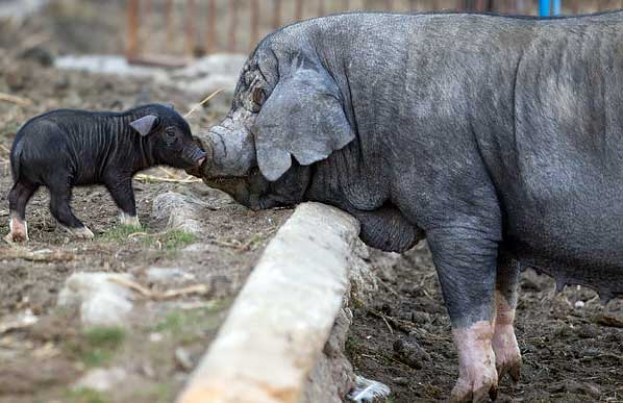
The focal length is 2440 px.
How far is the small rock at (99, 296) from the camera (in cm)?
916.4
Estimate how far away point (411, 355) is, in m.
12.727
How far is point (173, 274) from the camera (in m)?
9.719
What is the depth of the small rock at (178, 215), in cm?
1284.4
